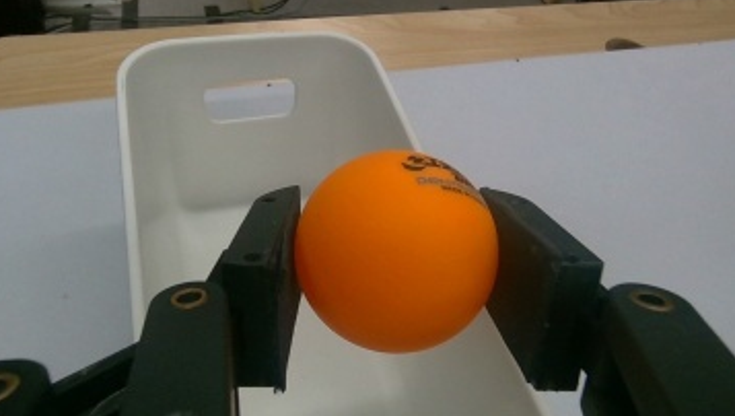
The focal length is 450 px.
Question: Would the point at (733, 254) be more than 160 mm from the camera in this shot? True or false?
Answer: True

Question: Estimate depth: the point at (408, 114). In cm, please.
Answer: Roughly 32.0 cm

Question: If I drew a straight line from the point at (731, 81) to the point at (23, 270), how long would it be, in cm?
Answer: Roughly 54.1 cm

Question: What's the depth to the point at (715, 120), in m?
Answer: Roughly 0.368 m

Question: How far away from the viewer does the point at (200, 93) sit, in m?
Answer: Roughly 0.192 m

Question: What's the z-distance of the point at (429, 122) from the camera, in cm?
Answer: Roughly 31.8 cm

